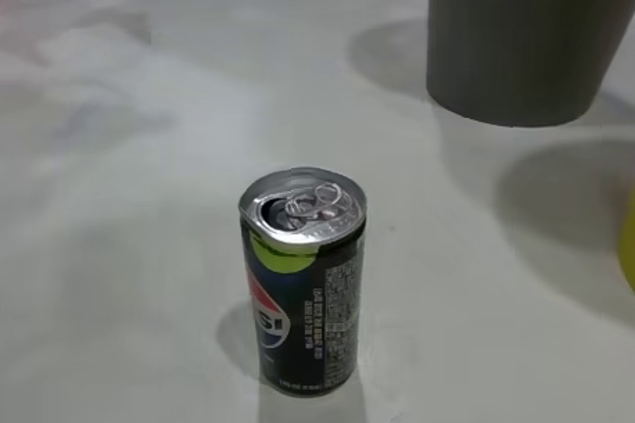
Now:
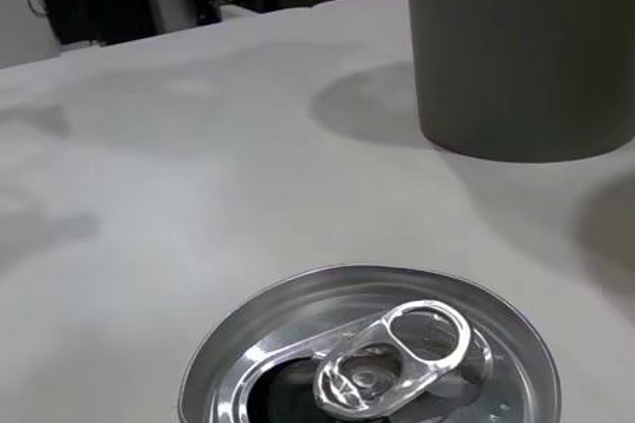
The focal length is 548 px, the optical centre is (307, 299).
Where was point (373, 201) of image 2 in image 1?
[373, 137]
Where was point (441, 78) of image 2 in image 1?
[442, 49]
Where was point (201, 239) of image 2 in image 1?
[246, 145]
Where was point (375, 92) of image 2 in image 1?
[403, 44]
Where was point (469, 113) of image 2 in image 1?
[458, 80]
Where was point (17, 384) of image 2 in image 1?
[122, 219]
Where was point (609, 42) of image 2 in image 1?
[563, 45]
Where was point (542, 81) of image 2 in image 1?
[511, 66]
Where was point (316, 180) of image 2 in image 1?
[336, 114]
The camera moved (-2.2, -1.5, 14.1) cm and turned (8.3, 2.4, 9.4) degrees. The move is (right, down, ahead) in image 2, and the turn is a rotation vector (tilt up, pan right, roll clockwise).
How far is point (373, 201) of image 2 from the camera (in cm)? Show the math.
In image 1: (373, 137)
Lens distortion: small
Corrected for the turn = (373, 137) rotated by (-8.3, -2.4, -9.4) degrees = (328, 214)
Shift in x = 328 - 373 = -45 px
Pixels from centre = 328 - 307 = 21 px
Depth = (focal length * move right - pixels from centre * move ahead) / shift = (548 * (-2.2) - 21 * 14.1) / (-45) = (-1205.6 - 296.1) / (-45) = -1501.7 / (-45) = 33.4 cm
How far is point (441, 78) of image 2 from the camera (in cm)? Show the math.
In image 1: (442, 49)
Lens distortion: small
Corrected for the turn = (442, 49) rotated by (-8.3, -2.4, -9.4) degrees = (378, 125)
Shift in x = 378 - 441 = -63 px
Pixels from centre = 378 - 307 = 71 px
Depth = (focal length * move right - pixels from centre * move ahead) / shift = (548 * (-2.2) - 71 * 14.1) / (-63) = (-1205.6 - 1001.1) / (-63) = -2206.7 / (-63) = 35.0 cm
